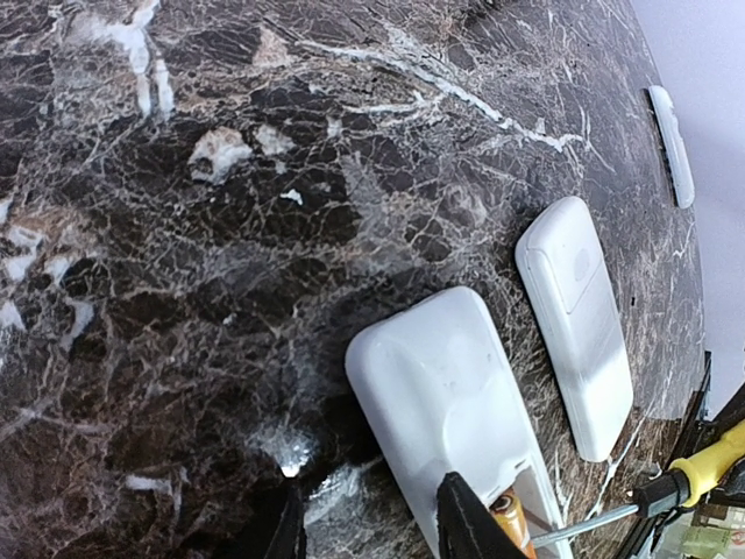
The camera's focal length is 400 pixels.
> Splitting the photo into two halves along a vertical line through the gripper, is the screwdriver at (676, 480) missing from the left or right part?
left
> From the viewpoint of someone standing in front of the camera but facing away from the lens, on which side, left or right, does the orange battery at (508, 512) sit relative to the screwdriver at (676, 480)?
left
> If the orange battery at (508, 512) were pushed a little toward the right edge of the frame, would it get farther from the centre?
yes
